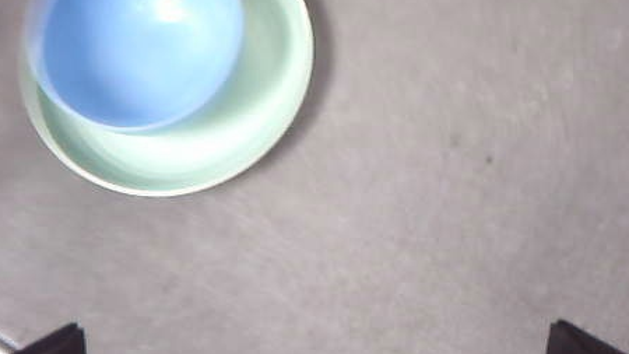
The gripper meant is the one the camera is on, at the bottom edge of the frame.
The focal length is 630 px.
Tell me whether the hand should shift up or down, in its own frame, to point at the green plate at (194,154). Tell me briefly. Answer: Move down.
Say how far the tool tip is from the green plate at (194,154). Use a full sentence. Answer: The distance separating the green plate from the fingertips is 32.9 centimetres.
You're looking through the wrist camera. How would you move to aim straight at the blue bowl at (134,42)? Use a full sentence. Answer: To line the gripper up with the blue bowl, it should move 12.9 centimetres left and 0.8 centimetres up.
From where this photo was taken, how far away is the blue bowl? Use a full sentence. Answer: The z-distance from the camera to the blue bowl is 45.0 centimetres.
